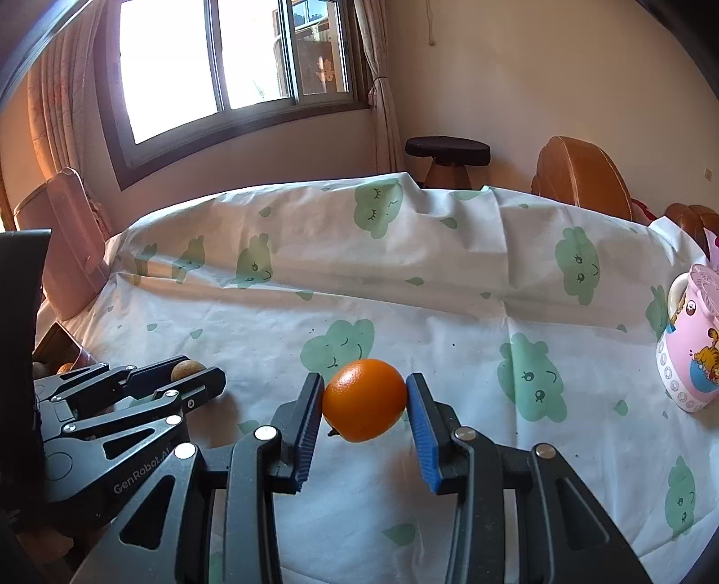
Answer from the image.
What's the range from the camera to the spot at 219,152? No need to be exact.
1.01 m.
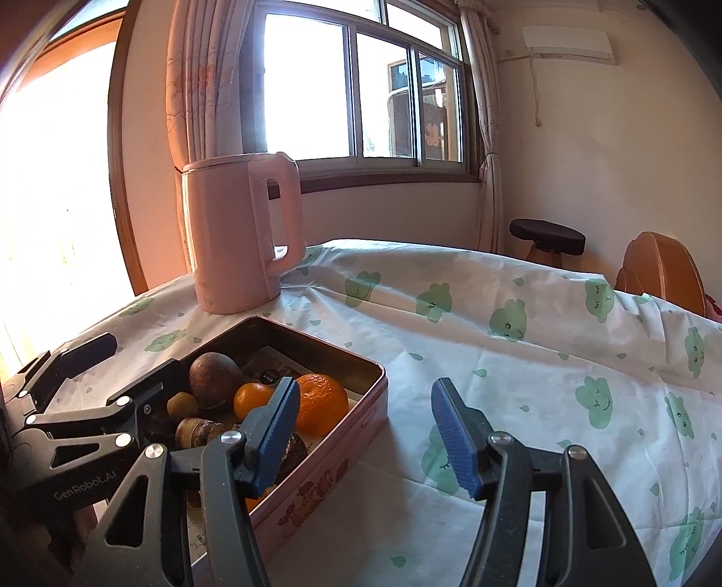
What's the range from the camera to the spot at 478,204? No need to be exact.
2.02 m.
